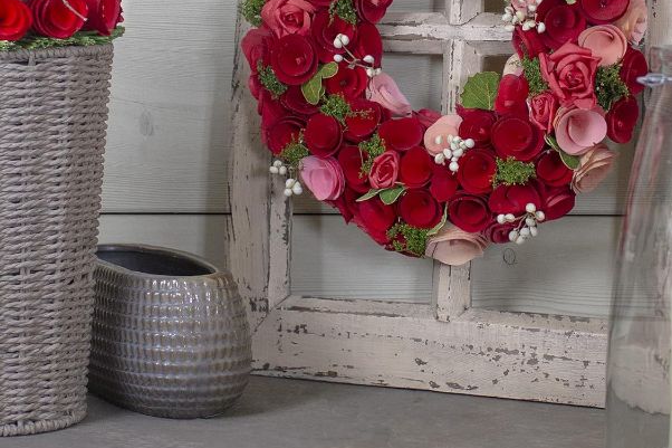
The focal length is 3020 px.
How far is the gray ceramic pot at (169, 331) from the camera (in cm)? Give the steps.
Edge pixels: (169, 248), (169, 418)
True size: about 13.4 cm
Apparent size = 418 - 248 = 170 px
Depth = focal length * true size / apparent size = 3020 * 13.4 / 170 = 238.0 cm
